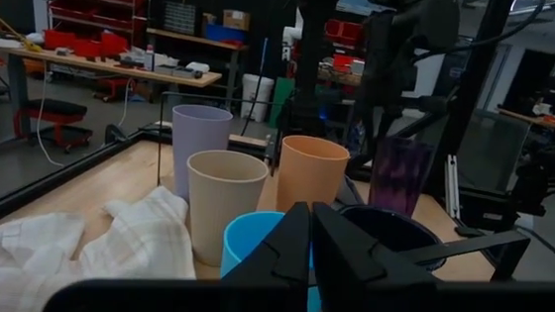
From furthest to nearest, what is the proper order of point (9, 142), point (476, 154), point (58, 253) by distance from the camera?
point (9, 142)
point (476, 154)
point (58, 253)

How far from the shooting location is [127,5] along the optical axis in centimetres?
428.1

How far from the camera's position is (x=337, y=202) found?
601mm

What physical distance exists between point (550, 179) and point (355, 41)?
3.867m

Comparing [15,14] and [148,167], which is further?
[15,14]

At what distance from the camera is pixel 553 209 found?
3.456 meters

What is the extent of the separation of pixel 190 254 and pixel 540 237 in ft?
11.327

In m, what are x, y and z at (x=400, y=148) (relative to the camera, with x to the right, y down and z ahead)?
(0.167, -0.011, 0.430)

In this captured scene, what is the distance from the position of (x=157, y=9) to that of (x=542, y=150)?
488.6cm

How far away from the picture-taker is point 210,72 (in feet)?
9.089

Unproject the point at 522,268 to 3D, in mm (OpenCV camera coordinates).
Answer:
(1776, 818, 2230)

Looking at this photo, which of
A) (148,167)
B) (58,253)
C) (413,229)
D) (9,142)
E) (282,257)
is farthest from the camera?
(9,142)

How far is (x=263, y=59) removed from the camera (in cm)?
476.8

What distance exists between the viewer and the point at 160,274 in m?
0.305

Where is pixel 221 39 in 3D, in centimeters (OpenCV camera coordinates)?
(-80.2, -168.0, 467.7)

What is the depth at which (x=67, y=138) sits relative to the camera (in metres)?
2.848

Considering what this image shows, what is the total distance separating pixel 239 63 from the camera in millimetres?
4901

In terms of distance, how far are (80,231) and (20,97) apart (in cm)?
293.1

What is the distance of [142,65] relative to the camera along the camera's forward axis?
2.513m

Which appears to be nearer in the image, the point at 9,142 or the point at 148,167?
the point at 148,167

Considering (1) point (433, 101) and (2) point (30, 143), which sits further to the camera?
(2) point (30, 143)

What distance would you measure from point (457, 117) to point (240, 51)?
4.366 metres

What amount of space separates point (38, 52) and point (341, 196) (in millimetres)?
2496
